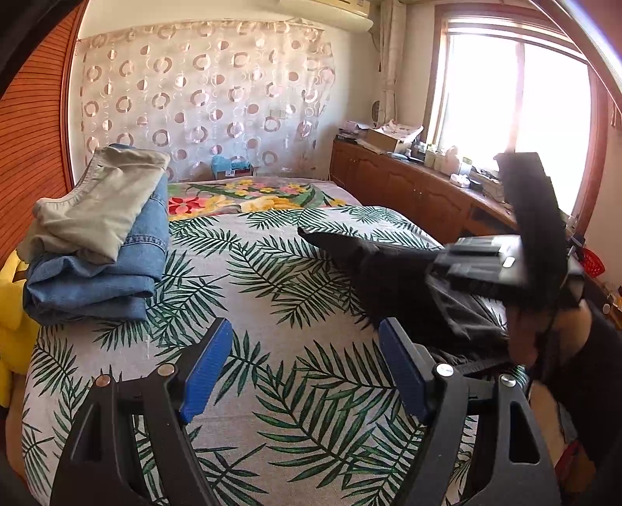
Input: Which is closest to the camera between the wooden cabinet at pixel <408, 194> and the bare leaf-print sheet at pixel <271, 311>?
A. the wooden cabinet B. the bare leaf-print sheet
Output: B
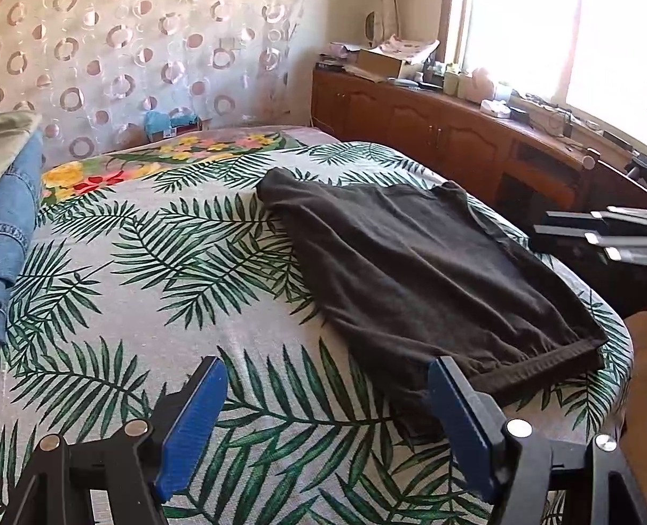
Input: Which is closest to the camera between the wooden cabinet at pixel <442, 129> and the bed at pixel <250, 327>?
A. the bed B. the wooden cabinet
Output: A
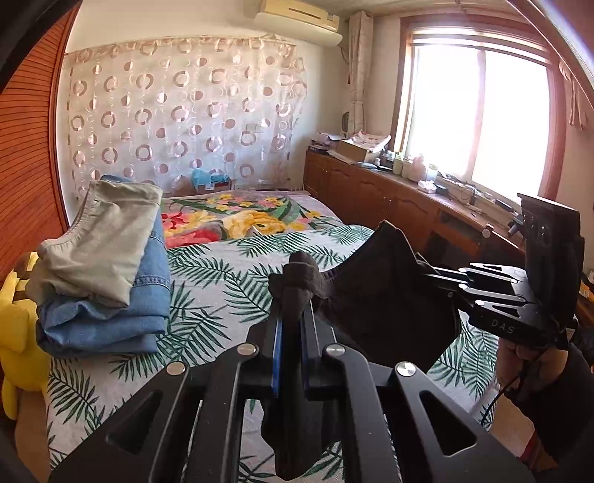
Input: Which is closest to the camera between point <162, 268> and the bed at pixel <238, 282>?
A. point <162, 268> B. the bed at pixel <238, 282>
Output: A
